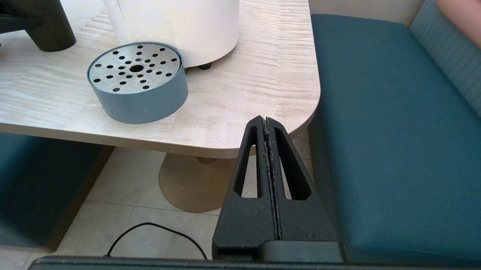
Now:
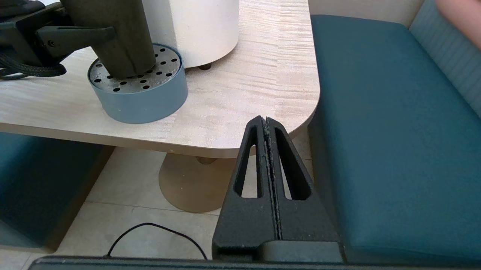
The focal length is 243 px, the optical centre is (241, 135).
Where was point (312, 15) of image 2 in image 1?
[313, 14]
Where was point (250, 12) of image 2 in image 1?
[251, 12]
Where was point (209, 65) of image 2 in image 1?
[209, 65]
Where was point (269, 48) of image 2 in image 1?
[270, 48]
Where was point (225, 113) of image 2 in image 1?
[225, 113]
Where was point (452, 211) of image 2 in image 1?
[452, 211]
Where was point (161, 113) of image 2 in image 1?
[161, 112]
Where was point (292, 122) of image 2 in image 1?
[293, 122]
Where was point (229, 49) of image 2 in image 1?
[229, 48]
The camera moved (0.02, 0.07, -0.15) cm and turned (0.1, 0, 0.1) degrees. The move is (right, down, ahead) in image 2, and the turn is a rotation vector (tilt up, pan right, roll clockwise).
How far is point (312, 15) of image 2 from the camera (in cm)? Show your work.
In image 1: (313, 14)
Lens distortion: small
With the camera's turn undone = (313, 14) rotated by (-0.1, 0, -0.1) degrees = (313, 14)
Disparity in x = 313 − 312 = 1 px, too small to triangulate
Depth ≈ 127.0 cm
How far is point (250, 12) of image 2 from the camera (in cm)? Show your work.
In image 1: (251, 12)
Lens distortion: small
With the camera's turn undone = (251, 12) rotated by (-0.1, 0, -0.1) degrees = (251, 13)
Disparity in x = 251 − 250 = 1 px, too small to triangulate
Depth ≈ 55.9 cm
